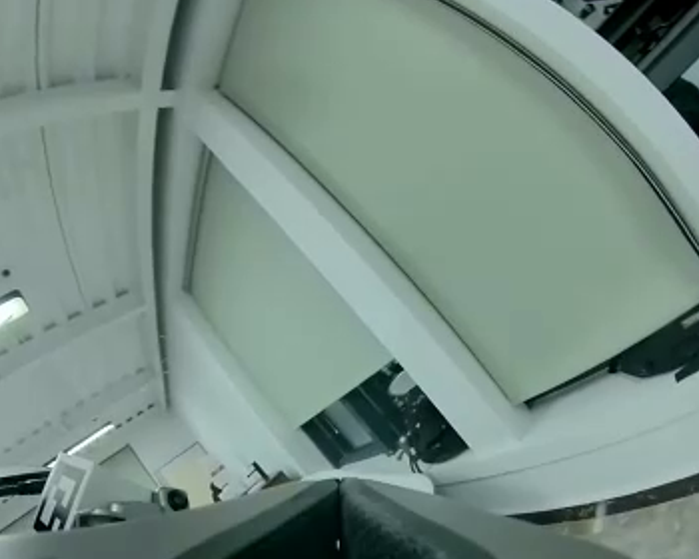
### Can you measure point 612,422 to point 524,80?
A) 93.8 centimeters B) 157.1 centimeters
A

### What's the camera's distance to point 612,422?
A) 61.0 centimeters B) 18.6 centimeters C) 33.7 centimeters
A

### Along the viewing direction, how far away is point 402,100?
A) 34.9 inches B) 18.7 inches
A

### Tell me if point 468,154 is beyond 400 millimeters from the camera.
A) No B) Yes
B

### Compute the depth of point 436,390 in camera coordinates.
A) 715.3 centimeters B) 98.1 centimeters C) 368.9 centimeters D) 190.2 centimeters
B

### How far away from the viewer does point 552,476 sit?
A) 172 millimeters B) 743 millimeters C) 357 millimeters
B

